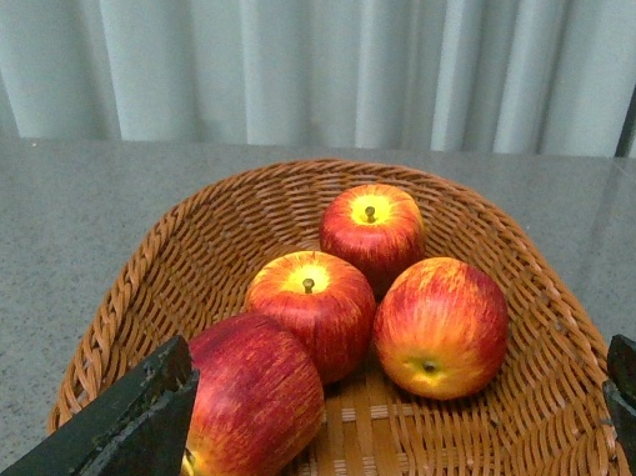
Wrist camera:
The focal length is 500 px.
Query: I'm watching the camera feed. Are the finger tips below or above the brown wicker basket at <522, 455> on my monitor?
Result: The finger tips appear above the brown wicker basket at <522, 455> in the picture.
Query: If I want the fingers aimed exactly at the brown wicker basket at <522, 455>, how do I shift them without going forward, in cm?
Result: Move 7.2 cm to the right and 12.8 cm down.
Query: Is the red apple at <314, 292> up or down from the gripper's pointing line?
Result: In the end effector's frame, the vertical direction toward the red apple at <314, 292> is down.
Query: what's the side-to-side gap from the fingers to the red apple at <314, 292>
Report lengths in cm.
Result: For the red apple at <314, 292>: 2.4 cm to the left.
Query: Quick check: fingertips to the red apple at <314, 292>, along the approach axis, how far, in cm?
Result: Roughly 12.5 cm ahead of the tips.
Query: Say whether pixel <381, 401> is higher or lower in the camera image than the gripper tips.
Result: In the camera image, pixel <381, 401> appears lower than the gripper tips.
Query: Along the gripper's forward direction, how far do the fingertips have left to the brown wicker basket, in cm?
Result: The brown wicker basket is 6.8 cm ahead.
